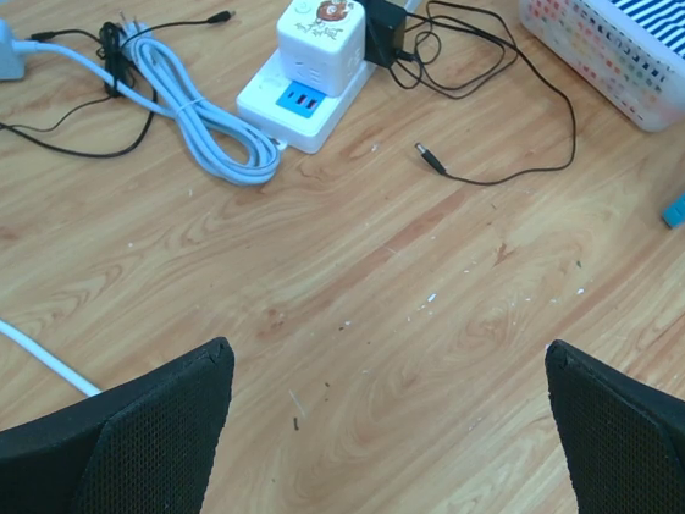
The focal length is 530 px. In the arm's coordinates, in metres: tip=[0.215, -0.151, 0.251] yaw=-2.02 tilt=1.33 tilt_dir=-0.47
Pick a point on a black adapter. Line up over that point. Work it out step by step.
Black adapter: pixel (384, 15)
Going straight down, the gripper lands at: (360, 457)
Error right in the picture: about 0.002 m
Error up in the picture: about 0.345 m
Picture right, in the arm's axes = (cos(yaw), sin(yaw)) = (cos(-2.02), sin(-2.02)) = (-0.434, -0.901)
Picture up, in the arm's axes = (-sin(yaw), cos(yaw)) = (0.901, -0.434)
Move = error right * picture right + error up * picture up = 0.002 * (-0.434, -0.901) + 0.345 * (0.901, -0.434) = (0.310, -0.152) m
New position = tip + move = (0.215, -0.151) + (0.310, -0.152) = (0.525, -0.303) m
Distance to move = sqrt(0.310^2 + (-0.152)^2) = 0.345 m
Lined up to begin with (within 0.02 m)? 0.345 >= 0.02, so no
